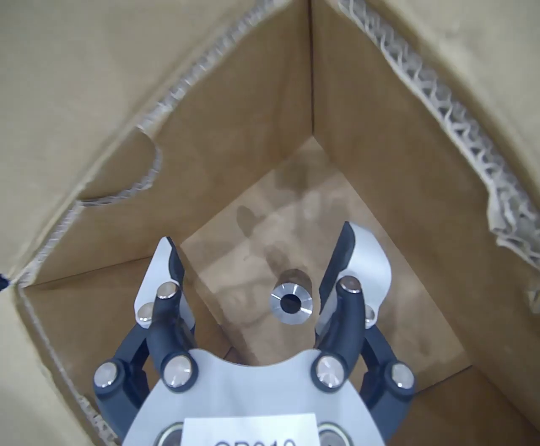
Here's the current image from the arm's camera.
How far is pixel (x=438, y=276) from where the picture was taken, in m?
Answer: 0.15
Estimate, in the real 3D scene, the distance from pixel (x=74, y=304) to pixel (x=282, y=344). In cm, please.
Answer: 20
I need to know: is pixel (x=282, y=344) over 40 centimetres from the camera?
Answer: No
